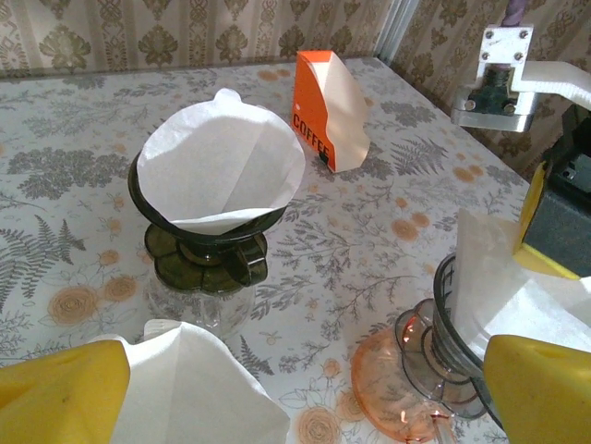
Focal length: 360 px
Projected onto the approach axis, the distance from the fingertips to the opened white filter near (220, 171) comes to 7 in.
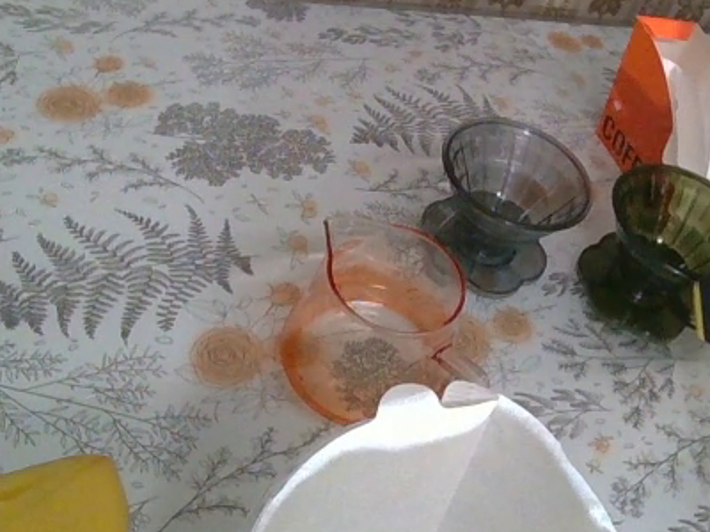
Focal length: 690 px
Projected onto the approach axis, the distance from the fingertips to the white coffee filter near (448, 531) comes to 3 in.
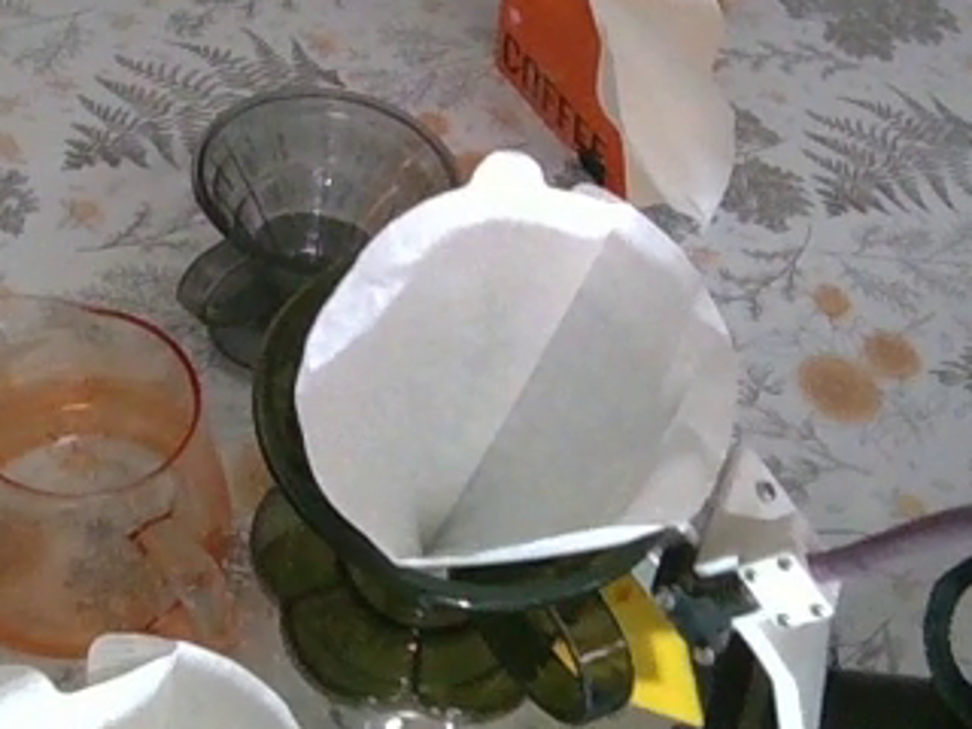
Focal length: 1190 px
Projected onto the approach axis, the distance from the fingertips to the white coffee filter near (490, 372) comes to 8 in.
